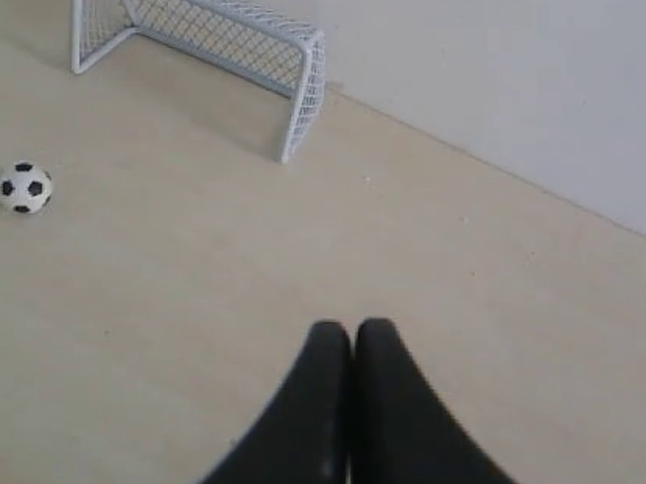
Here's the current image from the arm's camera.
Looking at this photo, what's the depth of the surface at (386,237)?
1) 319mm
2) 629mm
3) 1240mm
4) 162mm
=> 2)
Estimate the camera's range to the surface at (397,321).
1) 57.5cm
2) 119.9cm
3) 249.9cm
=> 1)
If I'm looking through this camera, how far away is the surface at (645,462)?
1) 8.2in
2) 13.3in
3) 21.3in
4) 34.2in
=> 3)
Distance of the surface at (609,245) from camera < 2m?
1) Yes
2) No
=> 1)
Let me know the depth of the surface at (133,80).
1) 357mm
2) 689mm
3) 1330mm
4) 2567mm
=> 2)
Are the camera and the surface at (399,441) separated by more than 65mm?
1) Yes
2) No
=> 1)
